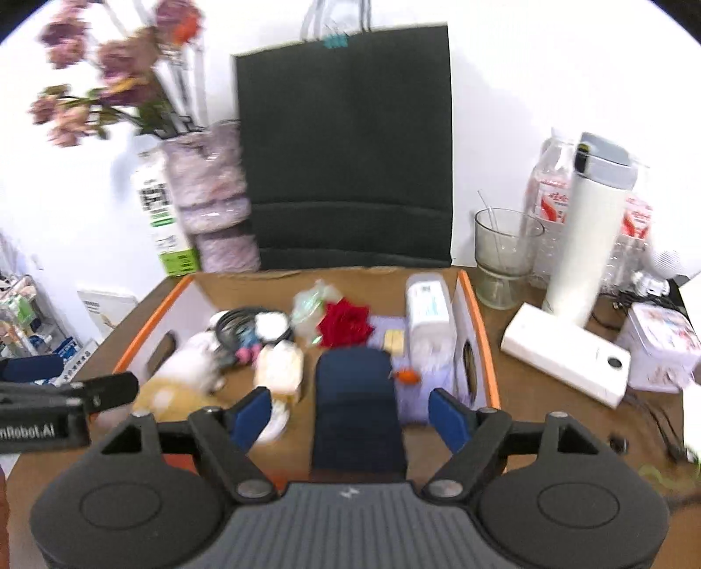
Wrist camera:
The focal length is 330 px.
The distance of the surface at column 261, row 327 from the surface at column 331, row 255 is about 4.9 in.
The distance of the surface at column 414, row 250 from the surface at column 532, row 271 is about 6.7 in.
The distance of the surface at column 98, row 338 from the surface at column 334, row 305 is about 52.2 in.
